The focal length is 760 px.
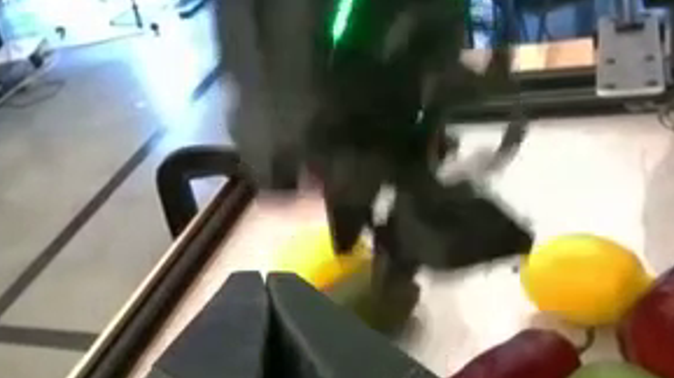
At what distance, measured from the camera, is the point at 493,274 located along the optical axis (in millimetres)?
529

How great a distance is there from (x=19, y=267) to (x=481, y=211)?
228.5 centimetres

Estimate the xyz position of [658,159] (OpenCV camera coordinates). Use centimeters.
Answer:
(23.4, -2.2, 61.6)

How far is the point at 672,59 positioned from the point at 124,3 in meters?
4.58

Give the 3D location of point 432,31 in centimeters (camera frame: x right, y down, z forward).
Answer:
(3.9, -6.8, 33.6)

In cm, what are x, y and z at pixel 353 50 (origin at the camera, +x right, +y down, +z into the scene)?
(0.5, -5.6, 31.1)

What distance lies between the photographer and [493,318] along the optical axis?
48.9 cm

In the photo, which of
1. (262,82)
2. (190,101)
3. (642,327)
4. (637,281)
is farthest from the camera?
(190,101)

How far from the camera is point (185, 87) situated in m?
3.54

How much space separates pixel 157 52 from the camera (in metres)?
4.11

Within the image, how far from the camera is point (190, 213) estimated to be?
0.71m

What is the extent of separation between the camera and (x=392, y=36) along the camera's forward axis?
1.058 ft

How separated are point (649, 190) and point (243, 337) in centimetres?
55.0

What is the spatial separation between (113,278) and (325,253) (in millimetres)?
1814

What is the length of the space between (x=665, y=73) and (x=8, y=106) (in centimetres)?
377.8

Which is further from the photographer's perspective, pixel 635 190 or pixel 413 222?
pixel 635 190

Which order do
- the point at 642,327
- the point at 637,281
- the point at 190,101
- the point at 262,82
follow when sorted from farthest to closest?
the point at 190,101
the point at 637,281
the point at 642,327
the point at 262,82

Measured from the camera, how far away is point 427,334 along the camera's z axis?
485 millimetres

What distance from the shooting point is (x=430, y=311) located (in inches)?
19.88

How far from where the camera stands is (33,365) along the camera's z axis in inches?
74.10

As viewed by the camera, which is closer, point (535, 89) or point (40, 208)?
point (535, 89)

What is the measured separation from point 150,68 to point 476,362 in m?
3.71

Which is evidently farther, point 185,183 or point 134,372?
point 185,183
